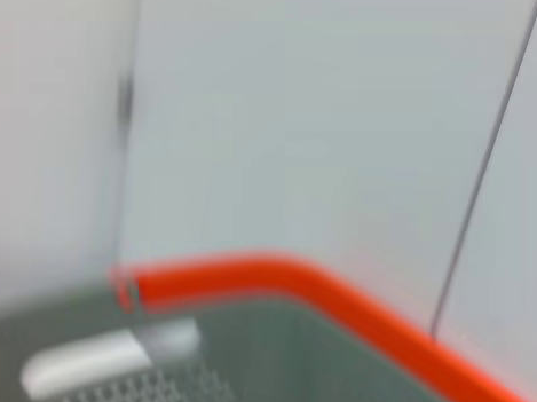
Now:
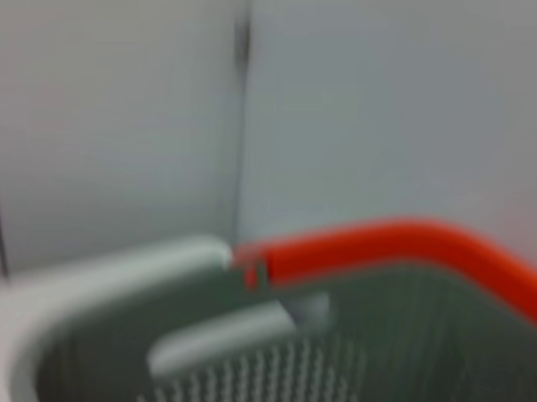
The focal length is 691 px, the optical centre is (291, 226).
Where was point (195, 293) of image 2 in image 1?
[70, 313]
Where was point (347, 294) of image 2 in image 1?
[213, 328]
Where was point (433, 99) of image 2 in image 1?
[286, 166]
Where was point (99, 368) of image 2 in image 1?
out of view
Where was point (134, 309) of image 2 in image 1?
[12, 323]
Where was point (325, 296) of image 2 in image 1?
[193, 323]
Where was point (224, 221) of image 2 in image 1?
hidden
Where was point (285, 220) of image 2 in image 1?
hidden
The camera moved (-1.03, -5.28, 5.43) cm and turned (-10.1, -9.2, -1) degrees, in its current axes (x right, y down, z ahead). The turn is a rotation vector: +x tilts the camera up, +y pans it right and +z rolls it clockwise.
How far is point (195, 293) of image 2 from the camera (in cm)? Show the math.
In image 1: (70, 313)
Lens distortion: small
Without the rotation = (70, 313) rotated by (10.1, 9.2, 1) degrees = (188, 187)
Shift in y = 187 - 293 = -106 px
Pixels from centre = 187 - 226 = -39 px
Depth = (focal length × move down - pixels from centre × move ahead) / shift = (691 × (-5.28) - (-39) × 5.43) / (-106) = (-3648.48 - (-211.77)) / (-106) = -3436.71 / (-106) = 32.4 cm
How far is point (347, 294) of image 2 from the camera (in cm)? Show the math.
In image 1: (213, 328)
Lens distortion: small
Without the rotation = (213, 328) rotated by (10.1, 9.2, 1) degrees = (324, 205)
Shift in y = 205 - 294 = -89 px
Pixels from centre = 205 - 226 = -21 px
Depth = (focal length × move down - pixels from centre × move ahead) / shift = (691 × (-5.28) - (-21) × 5.43) / (-89) = (-3648.48 - (-114.03)) / (-89) = -3534.45 / (-89) = 39.7 cm
